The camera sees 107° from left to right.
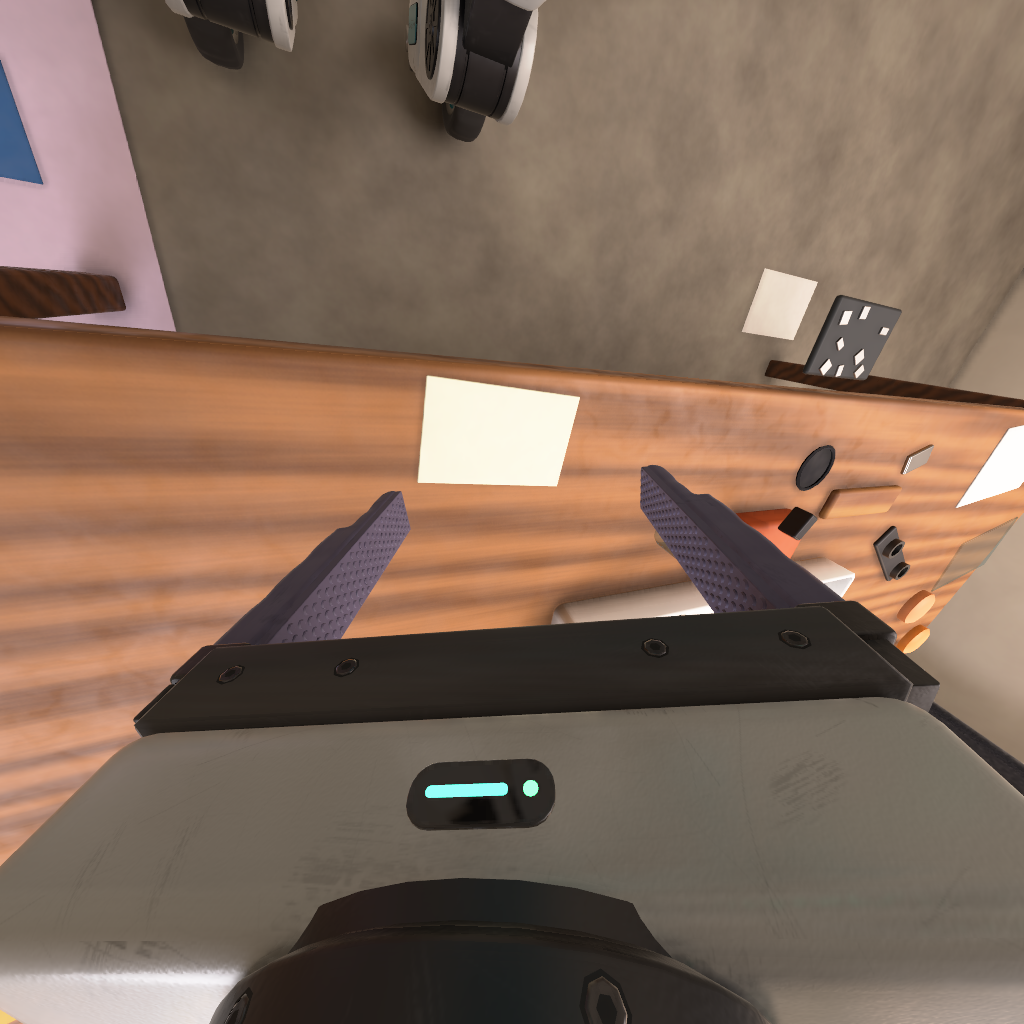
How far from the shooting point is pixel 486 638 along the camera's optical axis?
7.6cm

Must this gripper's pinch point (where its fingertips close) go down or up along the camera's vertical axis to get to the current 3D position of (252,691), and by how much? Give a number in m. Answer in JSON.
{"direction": "down", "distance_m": 0.040}

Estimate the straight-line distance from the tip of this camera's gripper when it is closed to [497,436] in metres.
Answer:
0.141

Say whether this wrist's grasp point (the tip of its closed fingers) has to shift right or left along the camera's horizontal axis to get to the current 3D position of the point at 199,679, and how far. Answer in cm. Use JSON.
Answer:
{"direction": "left", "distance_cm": 6.7}

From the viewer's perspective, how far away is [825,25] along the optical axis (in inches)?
38.22

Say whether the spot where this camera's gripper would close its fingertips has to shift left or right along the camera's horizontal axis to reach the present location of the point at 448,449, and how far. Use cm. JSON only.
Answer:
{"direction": "left", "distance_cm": 5.9}

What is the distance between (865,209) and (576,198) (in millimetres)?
1105

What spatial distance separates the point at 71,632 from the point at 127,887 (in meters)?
0.379

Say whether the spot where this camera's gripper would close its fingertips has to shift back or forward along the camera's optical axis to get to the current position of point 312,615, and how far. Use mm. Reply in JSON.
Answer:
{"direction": "back", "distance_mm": 87}

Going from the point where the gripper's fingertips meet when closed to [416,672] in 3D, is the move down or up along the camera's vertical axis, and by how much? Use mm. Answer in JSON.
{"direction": "down", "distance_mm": 37}

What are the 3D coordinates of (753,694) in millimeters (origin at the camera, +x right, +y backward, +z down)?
(37, -58, 28)

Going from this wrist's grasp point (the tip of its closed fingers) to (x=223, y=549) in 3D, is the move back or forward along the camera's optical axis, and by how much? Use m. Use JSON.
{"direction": "forward", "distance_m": 0.090}

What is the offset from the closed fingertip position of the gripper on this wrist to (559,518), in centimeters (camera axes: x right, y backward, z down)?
(4.7, -20.1, 1.4)

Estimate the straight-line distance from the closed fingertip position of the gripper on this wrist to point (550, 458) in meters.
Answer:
0.168

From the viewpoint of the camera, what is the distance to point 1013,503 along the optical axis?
2.984ft

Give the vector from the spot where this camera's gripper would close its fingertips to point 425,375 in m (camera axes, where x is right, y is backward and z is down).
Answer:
(-0.071, -0.083, -0.098)

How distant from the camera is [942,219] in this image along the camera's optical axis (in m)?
1.421

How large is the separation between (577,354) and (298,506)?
1037 millimetres

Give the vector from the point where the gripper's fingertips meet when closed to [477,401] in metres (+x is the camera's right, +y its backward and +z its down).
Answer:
(-0.033, -0.106, -0.084)

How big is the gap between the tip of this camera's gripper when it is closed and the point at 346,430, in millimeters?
164
